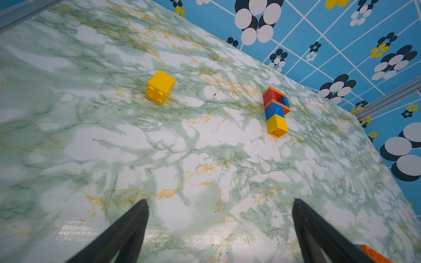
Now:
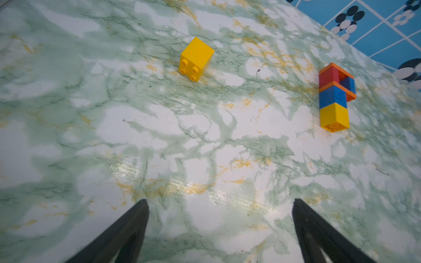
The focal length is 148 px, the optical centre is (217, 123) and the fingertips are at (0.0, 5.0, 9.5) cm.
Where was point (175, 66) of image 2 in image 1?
[142, 93]
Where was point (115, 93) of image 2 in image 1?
[85, 116]
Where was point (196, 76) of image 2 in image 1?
[161, 99]
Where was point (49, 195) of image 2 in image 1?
[8, 216]
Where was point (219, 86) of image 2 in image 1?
[182, 107]
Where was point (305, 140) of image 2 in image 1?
[257, 145]
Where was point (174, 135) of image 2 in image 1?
[143, 149]
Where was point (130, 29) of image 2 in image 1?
[100, 65]
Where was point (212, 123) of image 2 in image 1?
[177, 137]
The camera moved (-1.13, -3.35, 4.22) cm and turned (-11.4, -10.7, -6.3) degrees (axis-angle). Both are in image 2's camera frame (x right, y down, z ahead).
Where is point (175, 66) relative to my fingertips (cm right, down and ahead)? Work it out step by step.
In image 1: (142, 93)
Lens distortion: small
With the camera's turn undone = (142, 93) rotated by (11.4, 10.7, 6.3) degrees = (176, 57)
Disparity in y = 57 − 66 = -9 px, too small to triangulate
Estimated depth ≈ 21.8 cm
Right of the camera ≈ -6.1 cm
Down from the camera ≈ -7.9 cm
Offset = (right, down, depth) − fingertips = (-6.1, -7.9, 21.8) − (0.0, 5.0, 9.5) = (-6.1, -12.9, 12.3) cm
Would the fingertips close on that exact spot? no
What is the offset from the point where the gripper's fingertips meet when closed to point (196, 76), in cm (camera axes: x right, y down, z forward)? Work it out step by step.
In image 1: (161, 99)
Lens distortion: small, but non-square pixels can throw off triangulation
Estimated depth ≈ 20.9 cm
Right of the camera ≈ -2.9 cm
Down from the camera ≈ -6.3 cm
Offset = (right, down, depth) − fingertips = (-2.9, -6.3, 20.9) − (0.0, 5.0, 9.5) = (-2.9, -11.3, 11.4) cm
Would the fingertips close on that exact spot? no
